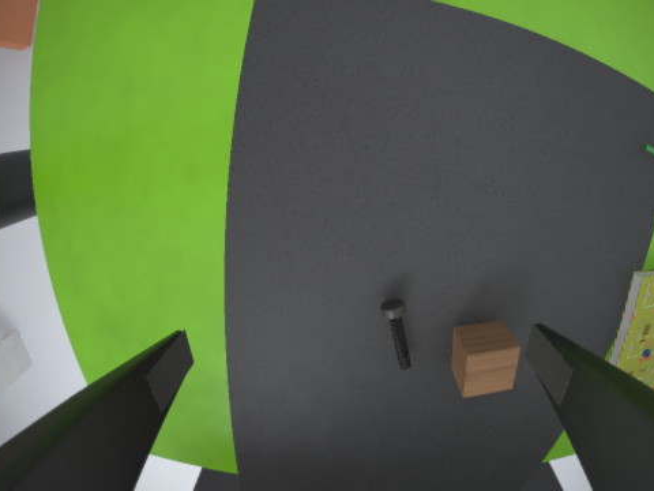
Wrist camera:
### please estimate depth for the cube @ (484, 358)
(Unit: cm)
21.7

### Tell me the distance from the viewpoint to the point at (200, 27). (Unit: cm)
20.4

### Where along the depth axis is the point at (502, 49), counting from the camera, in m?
0.191

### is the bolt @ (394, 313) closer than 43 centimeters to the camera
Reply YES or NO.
YES

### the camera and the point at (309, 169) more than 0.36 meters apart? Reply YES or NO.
NO

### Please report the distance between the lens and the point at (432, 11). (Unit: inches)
7.4

